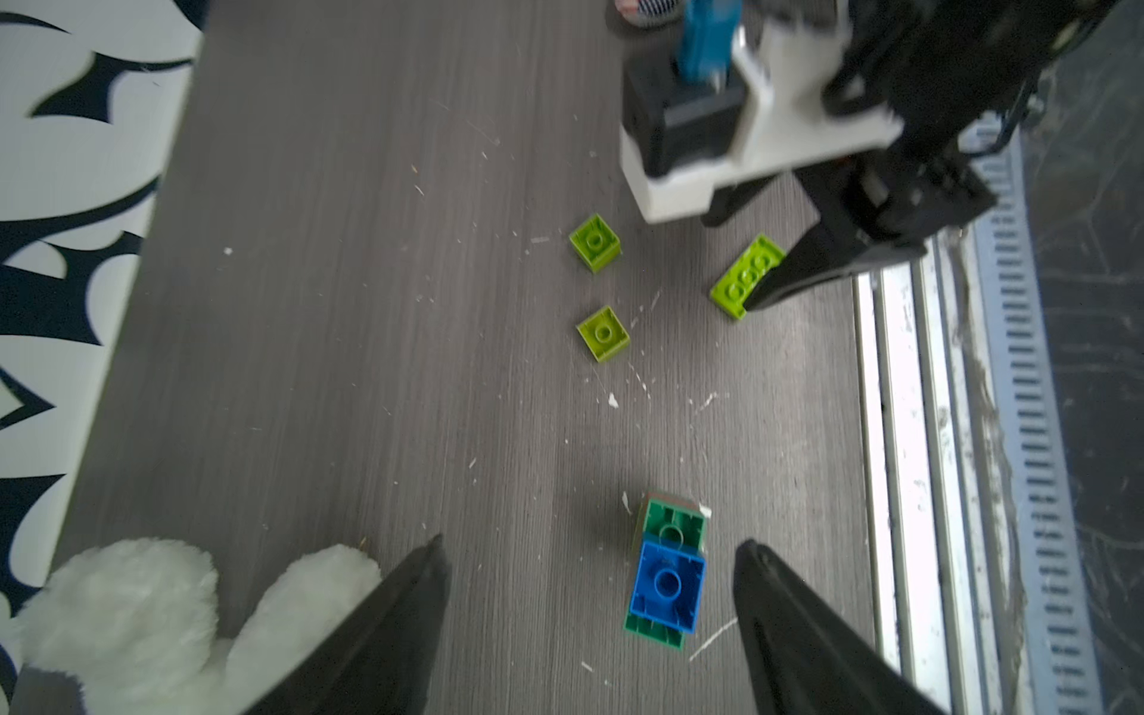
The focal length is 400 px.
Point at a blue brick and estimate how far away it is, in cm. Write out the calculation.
Position in the image: (673, 567)
Endpoints: (661, 623), (677, 543)
Size in pixels = √((677 - 661)² + (623 - 543)²) = 82 px
Physical size ≈ 3.8 cm
Distance = focal length × physical size / size in pixels = 400 × 3.8 / 82 = 18.5 cm
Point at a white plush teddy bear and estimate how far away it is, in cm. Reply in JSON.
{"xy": [117, 624], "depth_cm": 22.6}
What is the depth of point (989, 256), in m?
0.31
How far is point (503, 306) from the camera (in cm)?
36.2
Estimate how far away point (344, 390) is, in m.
0.37
